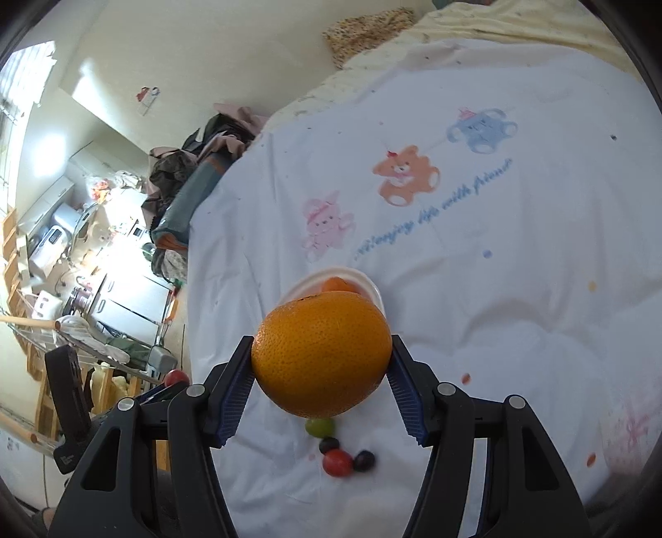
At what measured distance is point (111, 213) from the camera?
2322 millimetres

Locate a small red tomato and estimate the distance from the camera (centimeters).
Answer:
[337, 462], 20.6 centimeters

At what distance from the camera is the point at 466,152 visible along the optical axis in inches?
12.12

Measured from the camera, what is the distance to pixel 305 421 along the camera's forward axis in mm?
278

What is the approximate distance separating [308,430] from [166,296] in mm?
2851

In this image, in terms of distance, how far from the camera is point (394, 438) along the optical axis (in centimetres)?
20.4

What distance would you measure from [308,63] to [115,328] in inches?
105.69

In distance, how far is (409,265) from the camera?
29.8 cm

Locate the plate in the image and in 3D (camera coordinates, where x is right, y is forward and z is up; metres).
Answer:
(372, 290), at (0.063, 0.304, -0.018)

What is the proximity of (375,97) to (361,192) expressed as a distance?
15.76 inches

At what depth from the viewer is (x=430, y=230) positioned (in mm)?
302

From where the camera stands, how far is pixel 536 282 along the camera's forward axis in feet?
0.600

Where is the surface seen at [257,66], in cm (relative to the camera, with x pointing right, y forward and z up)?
(-38.3, 111.0, 125.4)

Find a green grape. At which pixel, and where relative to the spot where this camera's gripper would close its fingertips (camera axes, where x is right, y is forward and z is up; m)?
(320, 427), offset (-0.002, 0.118, -0.133)

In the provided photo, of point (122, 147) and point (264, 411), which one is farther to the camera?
point (122, 147)

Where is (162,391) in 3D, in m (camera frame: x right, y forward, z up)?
(-0.165, 0.208, -0.121)

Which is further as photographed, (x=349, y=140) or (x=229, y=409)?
(x=349, y=140)

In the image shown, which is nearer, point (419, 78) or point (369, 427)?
point (369, 427)

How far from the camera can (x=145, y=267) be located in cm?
240.4

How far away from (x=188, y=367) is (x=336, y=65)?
2.242 m
